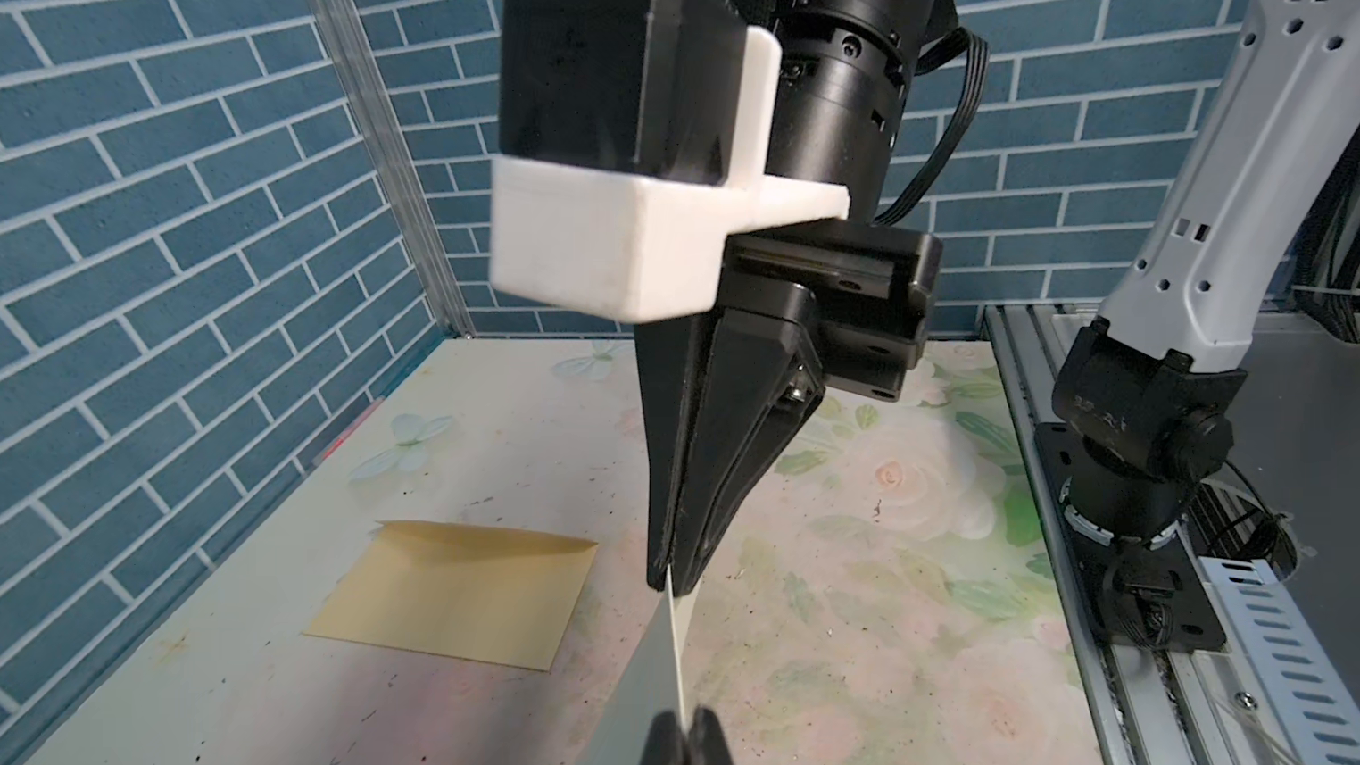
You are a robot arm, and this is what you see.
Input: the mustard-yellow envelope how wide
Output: ~11.4 cm
